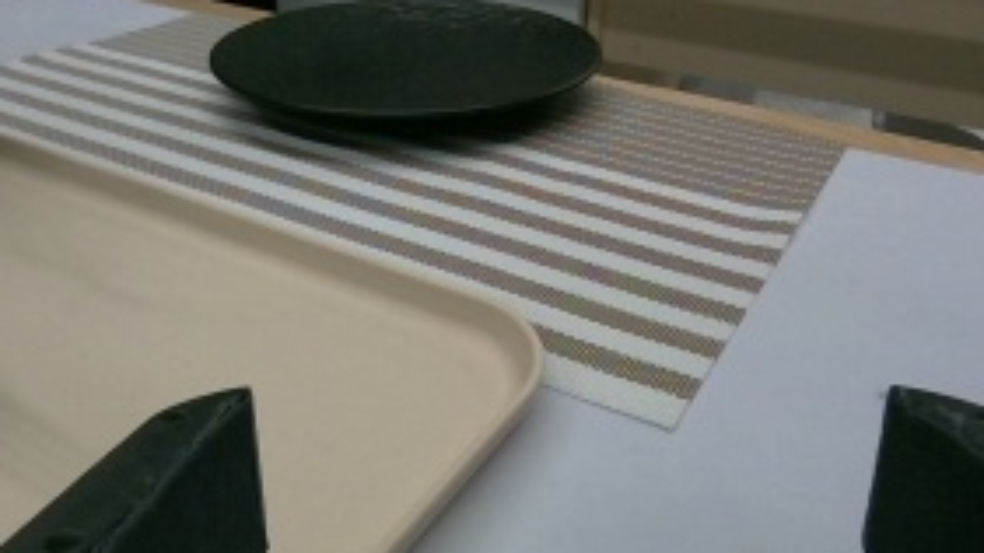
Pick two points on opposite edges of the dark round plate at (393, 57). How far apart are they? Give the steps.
Real span ≈ 19.9 cm
Edges: (211, 61), (597, 61)
Span in the image = 597 - 211 = 386 px
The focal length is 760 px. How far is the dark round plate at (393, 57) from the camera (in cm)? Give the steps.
Depth = focal length · real span / span in the image = 760 · 19.9 / 386 = 39.2 cm
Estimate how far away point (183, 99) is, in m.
0.405
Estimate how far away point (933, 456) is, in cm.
8.7
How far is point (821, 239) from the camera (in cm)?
29.7
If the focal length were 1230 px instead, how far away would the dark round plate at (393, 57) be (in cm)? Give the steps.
Depth = focal length · real span / span in the image = 1230 · 19.9 / 386 = 63.4 cm
